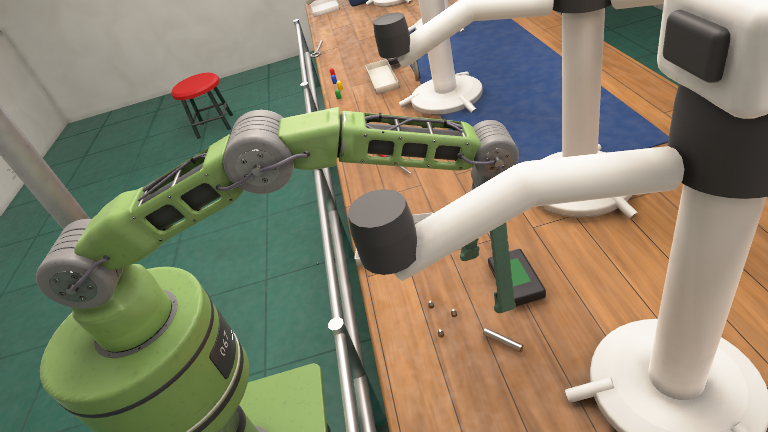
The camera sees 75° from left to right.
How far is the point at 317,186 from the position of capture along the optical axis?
2264 mm

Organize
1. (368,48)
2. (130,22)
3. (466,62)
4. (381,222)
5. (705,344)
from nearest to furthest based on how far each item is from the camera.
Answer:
1. (381,222)
2. (705,344)
3. (466,62)
4. (368,48)
5. (130,22)

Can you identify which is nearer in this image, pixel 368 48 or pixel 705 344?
pixel 705 344

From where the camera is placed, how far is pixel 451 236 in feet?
2.112

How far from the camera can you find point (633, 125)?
5.754 ft

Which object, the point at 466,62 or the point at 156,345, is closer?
the point at 156,345

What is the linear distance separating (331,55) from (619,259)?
218.8cm

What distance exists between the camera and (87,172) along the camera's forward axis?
4.357m

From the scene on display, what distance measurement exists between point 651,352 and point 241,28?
5106mm

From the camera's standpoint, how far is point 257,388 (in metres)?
1.595

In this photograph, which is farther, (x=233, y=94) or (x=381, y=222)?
(x=233, y=94)

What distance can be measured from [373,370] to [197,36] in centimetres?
433.3

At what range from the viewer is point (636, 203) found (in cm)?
147.1

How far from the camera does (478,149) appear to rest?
81.1 cm

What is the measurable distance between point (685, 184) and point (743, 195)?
65 millimetres

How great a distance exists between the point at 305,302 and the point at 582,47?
181.3cm

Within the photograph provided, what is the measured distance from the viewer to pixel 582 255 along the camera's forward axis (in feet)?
4.485

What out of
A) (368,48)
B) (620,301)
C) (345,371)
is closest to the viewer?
(620,301)

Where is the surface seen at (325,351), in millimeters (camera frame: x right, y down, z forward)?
(-270, 625, 2293)

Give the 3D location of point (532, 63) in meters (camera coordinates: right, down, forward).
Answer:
(0.685, -0.703, 2.291)

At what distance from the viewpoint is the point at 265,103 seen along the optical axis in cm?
462.8

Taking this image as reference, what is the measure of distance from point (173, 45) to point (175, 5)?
1.327ft

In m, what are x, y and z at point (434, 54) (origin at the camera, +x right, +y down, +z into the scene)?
(0.210, -0.671, 2.065)
